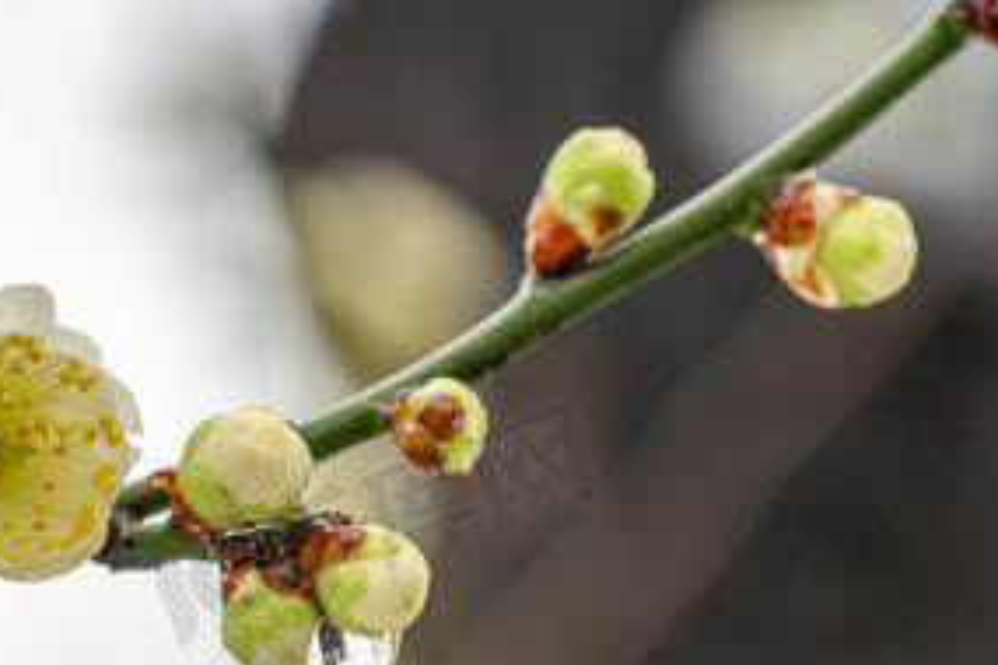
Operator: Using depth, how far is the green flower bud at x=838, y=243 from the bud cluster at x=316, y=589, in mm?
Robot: 38 mm
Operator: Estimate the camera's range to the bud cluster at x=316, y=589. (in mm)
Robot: 138 mm
